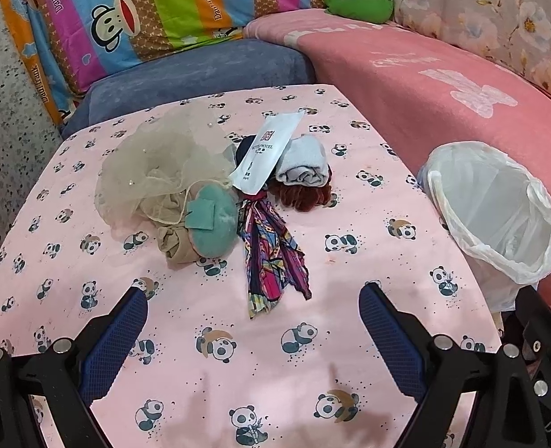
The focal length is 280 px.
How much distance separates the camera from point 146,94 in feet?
2.05

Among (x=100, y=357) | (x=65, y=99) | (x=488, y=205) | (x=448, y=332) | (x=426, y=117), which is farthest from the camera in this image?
(x=65, y=99)

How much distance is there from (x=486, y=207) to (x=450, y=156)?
0.497 ft

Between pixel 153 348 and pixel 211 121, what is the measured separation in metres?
0.39

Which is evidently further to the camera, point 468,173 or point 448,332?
point 468,173

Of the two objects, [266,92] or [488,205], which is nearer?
[488,205]

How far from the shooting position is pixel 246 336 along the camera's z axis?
22.6cm

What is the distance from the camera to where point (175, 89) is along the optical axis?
648 millimetres

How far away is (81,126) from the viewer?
0.76 meters

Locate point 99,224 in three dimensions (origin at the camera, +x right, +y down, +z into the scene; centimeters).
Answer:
(-23.7, 0.3, 31.9)

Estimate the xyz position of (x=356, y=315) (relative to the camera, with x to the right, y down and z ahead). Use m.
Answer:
(0.075, 0.083, 0.233)

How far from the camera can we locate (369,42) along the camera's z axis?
68.8 cm

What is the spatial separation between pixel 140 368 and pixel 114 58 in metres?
1.03

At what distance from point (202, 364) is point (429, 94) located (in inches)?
23.47

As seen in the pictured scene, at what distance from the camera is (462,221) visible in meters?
0.47

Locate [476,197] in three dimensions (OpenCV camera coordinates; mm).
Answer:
(385, -42, 419)

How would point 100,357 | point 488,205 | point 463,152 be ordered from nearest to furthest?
point 100,357 < point 463,152 < point 488,205

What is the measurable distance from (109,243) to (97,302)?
84 mm

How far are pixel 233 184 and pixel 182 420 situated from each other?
24.3cm

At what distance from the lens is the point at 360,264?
0.27 metres

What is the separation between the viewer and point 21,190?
1.613 feet

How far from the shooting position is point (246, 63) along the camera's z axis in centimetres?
74.2

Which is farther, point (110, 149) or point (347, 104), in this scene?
point (347, 104)
